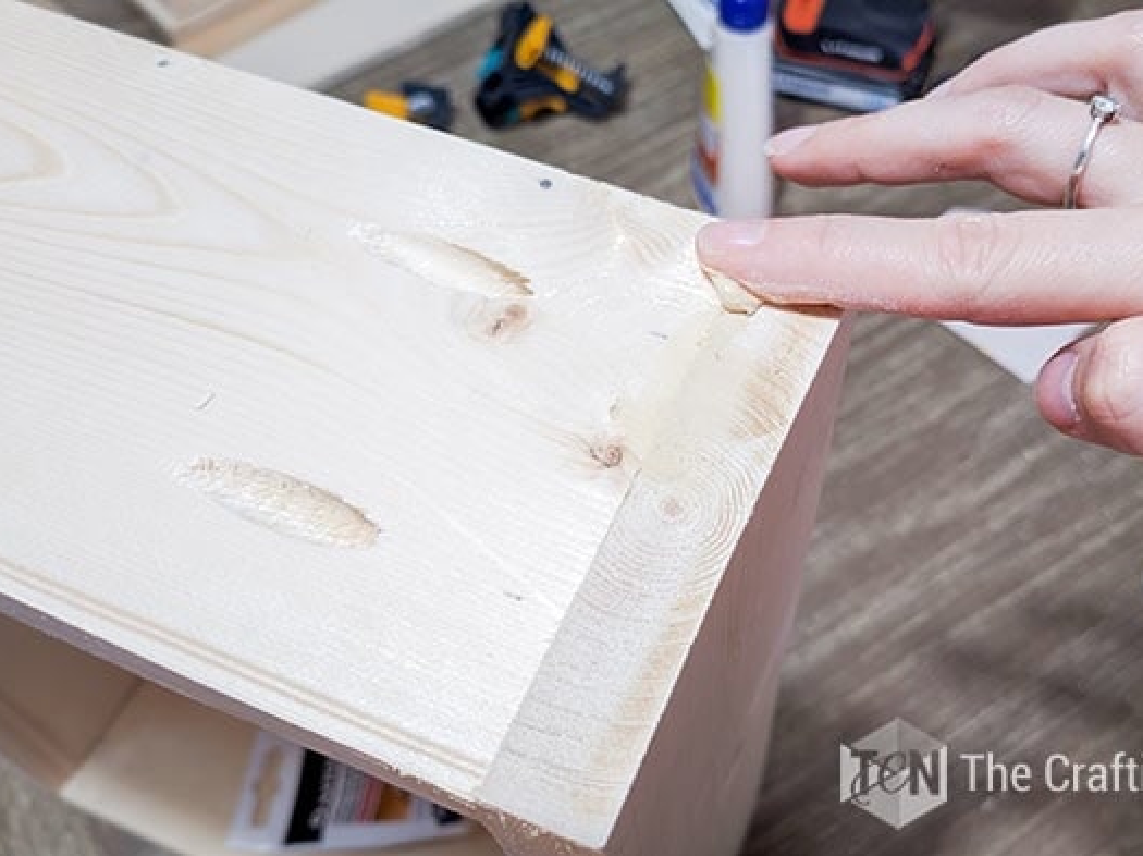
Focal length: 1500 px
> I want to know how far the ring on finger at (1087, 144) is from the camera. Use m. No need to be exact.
~0.24 m
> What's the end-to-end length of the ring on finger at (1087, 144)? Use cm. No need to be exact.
~2 cm
